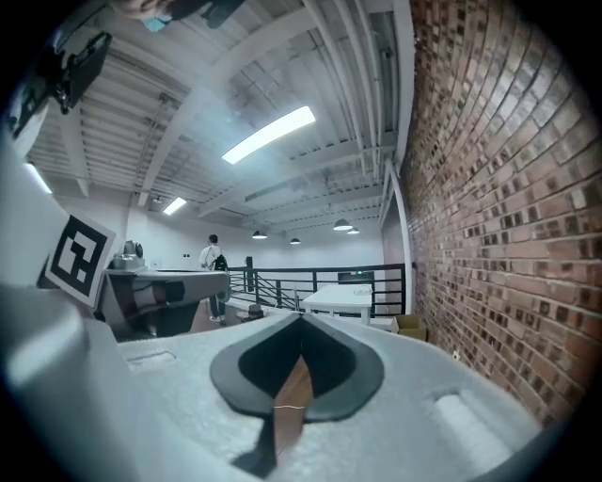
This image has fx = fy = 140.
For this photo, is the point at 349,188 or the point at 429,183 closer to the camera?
the point at 429,183

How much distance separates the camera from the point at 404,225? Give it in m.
1.66 m

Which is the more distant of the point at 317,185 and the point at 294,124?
the point at 317,185

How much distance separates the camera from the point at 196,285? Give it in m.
0.13 m

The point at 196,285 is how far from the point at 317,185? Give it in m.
3.35 m

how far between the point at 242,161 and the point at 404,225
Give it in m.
2.94 m

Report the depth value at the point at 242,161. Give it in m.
2.41 m

